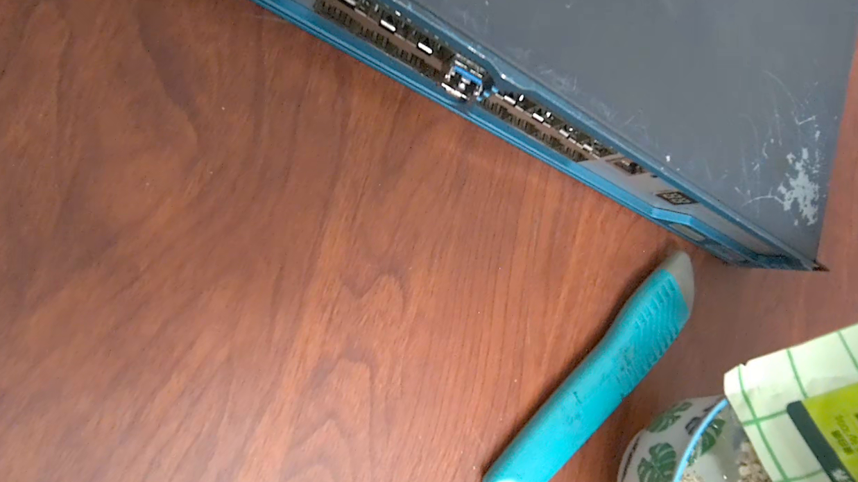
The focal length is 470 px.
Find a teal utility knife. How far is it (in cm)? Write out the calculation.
Location: (650, 320)
Opposite edges: (572, 372), (616, 407)
Apparent size = sqrt((616 - 572)^2 + (407 - 372)^2) = 56 px
True size: about 2.7 cm
Distance = focal length * true size / apparent size = 470 * 2.7 / 56 = 22.7 cm
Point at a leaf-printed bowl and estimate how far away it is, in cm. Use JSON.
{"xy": [691, 436], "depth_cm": 19.9}
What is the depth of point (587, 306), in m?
0.232
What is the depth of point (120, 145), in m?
0.142
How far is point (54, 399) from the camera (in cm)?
13.6
